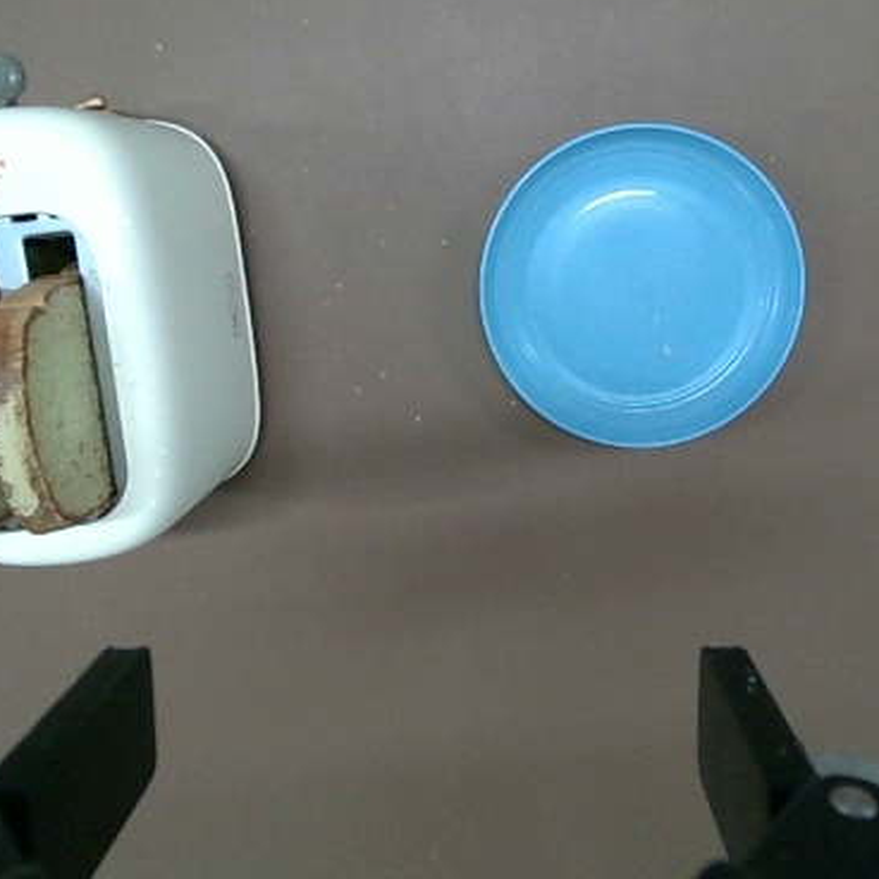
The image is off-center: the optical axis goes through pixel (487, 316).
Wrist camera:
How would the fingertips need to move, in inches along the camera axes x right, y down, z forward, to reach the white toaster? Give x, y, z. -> (-5.9, -2.1, 11.2)
